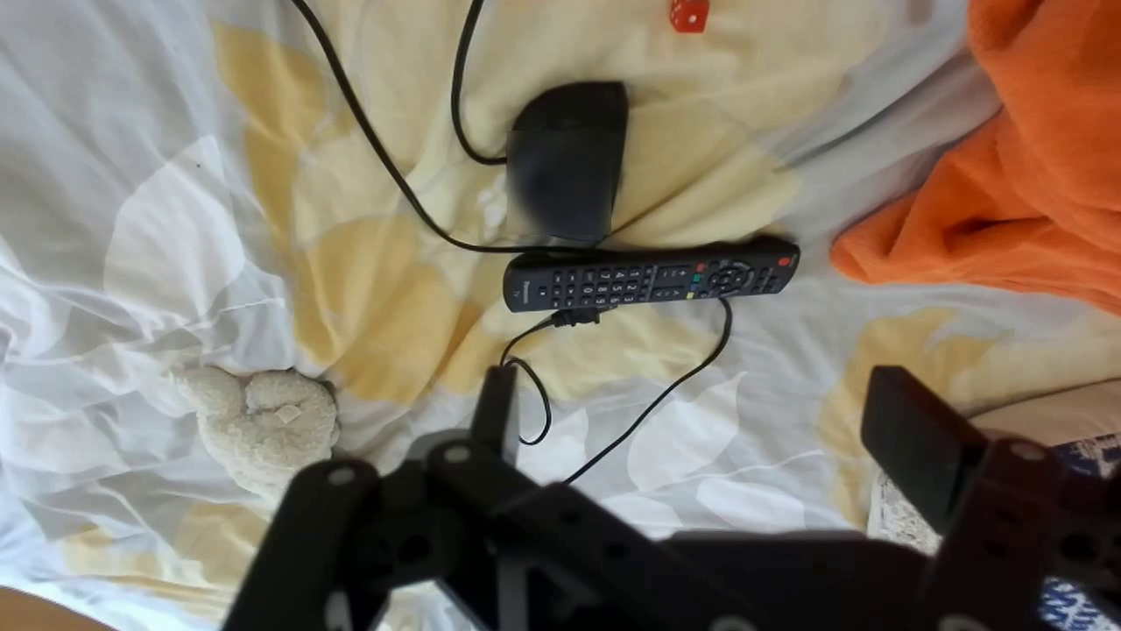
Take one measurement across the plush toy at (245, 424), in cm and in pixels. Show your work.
Actual size ≈ 9.9 cm
Edge pixels: (211, 453), (303, 377)
Size in the image = √((303 - 211)² + (453 - 377)²) = 119 px
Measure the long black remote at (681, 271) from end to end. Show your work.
Actual size ≈ 21.2 cm
Edge pixels: (504, 284), (797, 263)
Size in the image = √((797 - 504)² + (284 - 263)²) = 294 px
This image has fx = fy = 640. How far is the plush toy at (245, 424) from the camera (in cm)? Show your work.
Distance = focal length · actual size / size in the image = 640 · 9.9 / 119 = 53.2 cm
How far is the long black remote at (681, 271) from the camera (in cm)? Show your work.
Distance = focal length · actual size / size in the image = 640 · 21.2 / 294 = 46.1 cm
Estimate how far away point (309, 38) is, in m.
0.347
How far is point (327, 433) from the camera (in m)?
0.559
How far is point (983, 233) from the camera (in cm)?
42.1
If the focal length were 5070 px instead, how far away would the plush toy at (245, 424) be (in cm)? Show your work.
Distance = focal length · actual size / size in the image = 5070 · 9.9 / 119 = 421.8 cm
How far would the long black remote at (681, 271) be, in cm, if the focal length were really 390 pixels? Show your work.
Distance = focal length · actual size / size in the image = 390 · 21.2 / 294 = 28.1 cm
